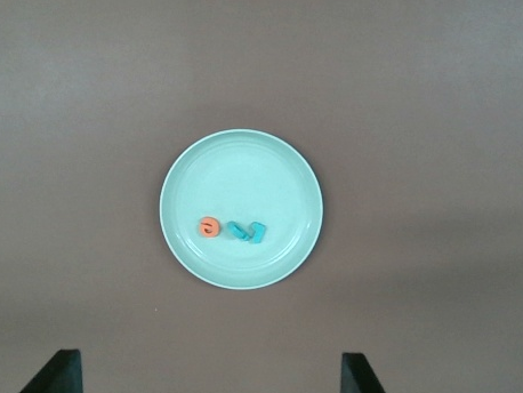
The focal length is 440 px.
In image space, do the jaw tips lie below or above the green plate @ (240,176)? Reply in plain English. The jaw tips appear below the green plate @ (240,176) in the photo.
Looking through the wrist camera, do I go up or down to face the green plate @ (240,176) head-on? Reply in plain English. Up, in its own frame.
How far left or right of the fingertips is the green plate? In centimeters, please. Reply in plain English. That's 0.9 centimetres right.
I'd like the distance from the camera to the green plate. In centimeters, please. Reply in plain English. Maybe 55.1 centimetres.
